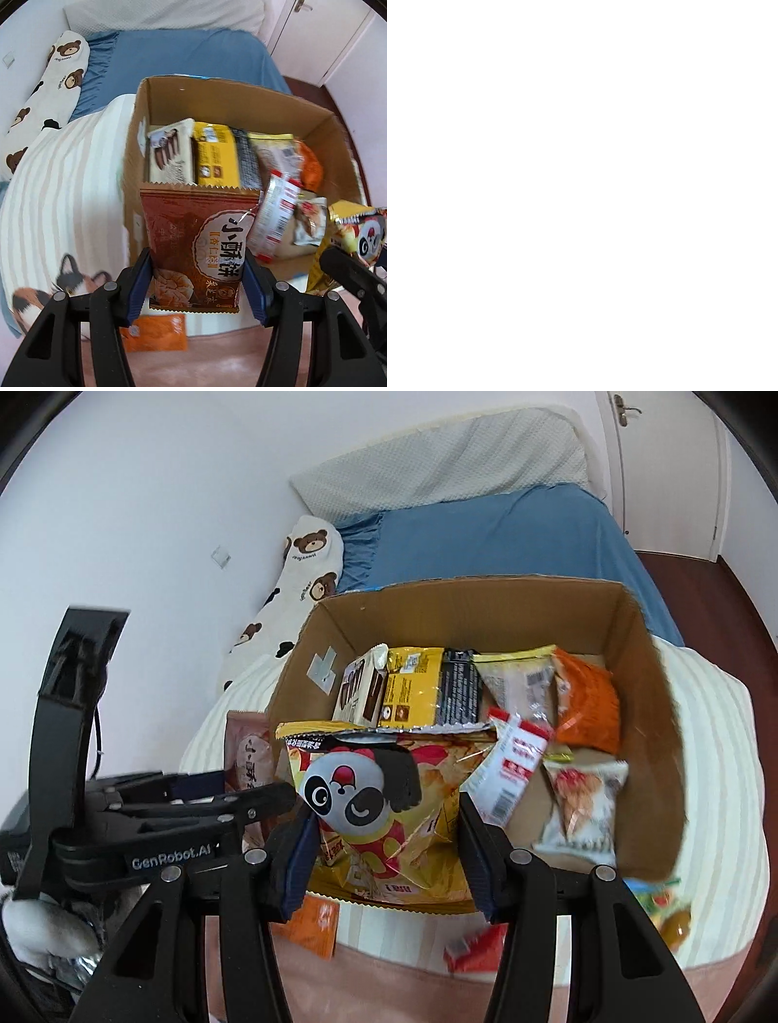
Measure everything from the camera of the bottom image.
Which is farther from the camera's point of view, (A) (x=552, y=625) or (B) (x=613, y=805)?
(A) (x=552, y=625)

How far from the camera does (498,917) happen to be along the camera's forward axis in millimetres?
63

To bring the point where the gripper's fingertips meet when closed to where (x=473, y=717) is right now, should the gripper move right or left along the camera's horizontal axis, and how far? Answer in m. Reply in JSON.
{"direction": "right", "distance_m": 0.082}

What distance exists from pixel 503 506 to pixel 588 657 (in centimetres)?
114.6

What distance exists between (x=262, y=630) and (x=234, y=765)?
42.23 inches

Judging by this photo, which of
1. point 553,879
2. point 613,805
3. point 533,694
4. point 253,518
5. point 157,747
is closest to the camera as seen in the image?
point 553,879

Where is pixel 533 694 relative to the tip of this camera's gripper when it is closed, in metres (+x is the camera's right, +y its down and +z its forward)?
(0.138, -0.057, 0.140)

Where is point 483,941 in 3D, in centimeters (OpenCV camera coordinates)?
(8.7, 21.0, 21.2)

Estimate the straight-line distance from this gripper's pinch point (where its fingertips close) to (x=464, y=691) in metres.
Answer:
0.199

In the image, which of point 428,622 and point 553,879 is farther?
point 428,622

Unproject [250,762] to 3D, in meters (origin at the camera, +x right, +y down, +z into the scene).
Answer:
(-0.089, 0.030, 0.178)

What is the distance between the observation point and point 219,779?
18.4 centimetres

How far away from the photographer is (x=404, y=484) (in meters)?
1.179

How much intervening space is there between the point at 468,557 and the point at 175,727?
1.204 meters

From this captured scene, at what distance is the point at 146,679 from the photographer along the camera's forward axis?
2.502 feet

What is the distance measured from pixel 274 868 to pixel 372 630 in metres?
0.316

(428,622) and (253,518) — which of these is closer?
(428,622)

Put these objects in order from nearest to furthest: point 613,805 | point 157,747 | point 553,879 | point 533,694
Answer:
point 553,879 < point 613,805 < point 533,694 < point 157,747

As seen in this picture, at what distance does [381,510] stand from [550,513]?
864mm

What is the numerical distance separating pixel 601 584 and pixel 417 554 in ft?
3.273

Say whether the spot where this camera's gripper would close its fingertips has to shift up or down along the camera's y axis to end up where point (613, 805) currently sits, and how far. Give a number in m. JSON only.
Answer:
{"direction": "down", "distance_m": 0.044}

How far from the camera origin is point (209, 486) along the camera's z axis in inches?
33.18

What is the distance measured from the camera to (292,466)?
114.5 cm

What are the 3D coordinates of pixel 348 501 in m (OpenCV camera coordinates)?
(-0.214, -1.143, 1.303)

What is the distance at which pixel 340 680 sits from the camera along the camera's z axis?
364 millimetres

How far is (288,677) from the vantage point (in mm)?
287

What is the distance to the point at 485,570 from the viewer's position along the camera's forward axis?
0.896 metres
